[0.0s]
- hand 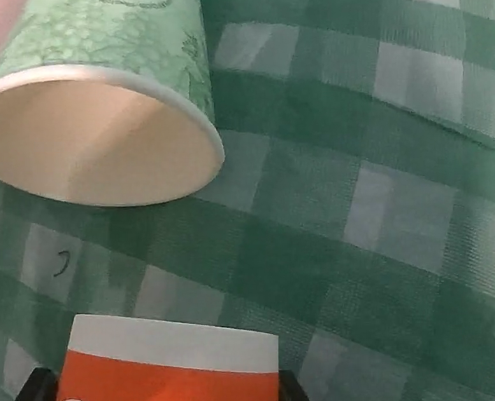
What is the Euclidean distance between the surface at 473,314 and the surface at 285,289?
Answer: About 2.7 inches.
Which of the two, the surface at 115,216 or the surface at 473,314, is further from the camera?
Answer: The surface at 115,216.
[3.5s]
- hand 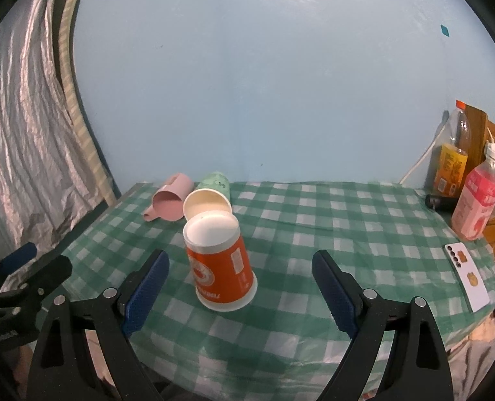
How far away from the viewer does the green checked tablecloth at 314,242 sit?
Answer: About 12.4 inches.
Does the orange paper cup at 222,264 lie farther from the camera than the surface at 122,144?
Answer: Nope.
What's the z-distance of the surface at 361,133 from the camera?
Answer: About 15.4 inches.
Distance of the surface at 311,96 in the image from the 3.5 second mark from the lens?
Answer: About 14.7 inches.
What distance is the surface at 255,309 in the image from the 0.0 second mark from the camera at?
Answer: About 5.3 inches.
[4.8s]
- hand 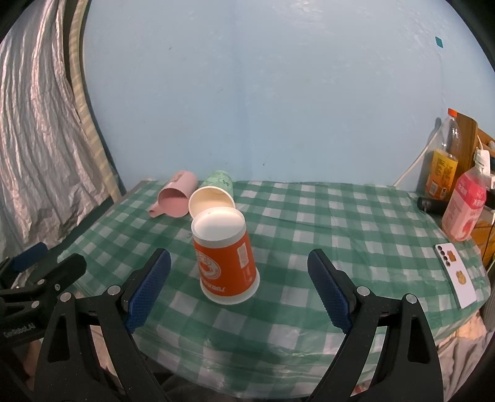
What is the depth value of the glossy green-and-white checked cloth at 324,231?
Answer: About 12.8 inches.
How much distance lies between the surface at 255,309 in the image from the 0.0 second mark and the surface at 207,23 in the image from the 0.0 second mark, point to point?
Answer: About 5.3 inches.
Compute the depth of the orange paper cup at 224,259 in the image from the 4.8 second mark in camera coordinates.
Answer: About 7.7 inches.
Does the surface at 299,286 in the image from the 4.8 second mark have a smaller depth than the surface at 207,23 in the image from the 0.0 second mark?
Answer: Nope.
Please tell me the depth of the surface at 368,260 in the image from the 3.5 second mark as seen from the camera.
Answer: About 10.4 inches.
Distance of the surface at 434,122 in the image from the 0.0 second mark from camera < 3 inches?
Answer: Nope.
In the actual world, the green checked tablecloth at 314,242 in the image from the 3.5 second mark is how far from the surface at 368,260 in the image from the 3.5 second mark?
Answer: About 3.9 inches.
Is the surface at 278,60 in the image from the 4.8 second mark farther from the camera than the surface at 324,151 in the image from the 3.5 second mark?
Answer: Nope.
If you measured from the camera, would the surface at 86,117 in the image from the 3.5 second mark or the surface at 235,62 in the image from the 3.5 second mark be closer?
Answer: The surface at 235,62 in the image from the 3.5 second mark.
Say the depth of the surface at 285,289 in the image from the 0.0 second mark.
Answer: About 5.3 inches.
